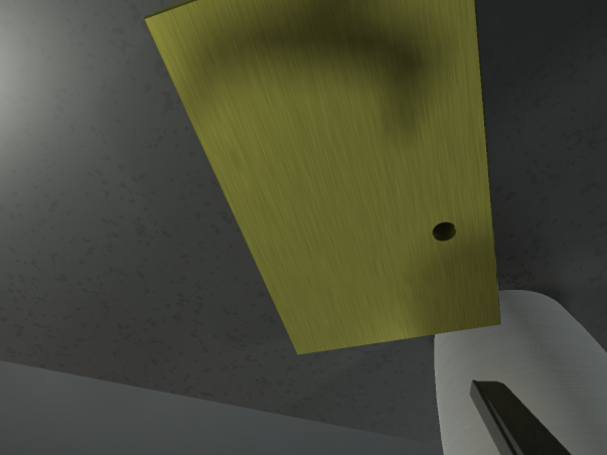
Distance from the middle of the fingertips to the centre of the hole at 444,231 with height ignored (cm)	6
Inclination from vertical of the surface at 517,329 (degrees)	8
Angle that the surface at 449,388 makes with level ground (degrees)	84
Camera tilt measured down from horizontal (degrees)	55
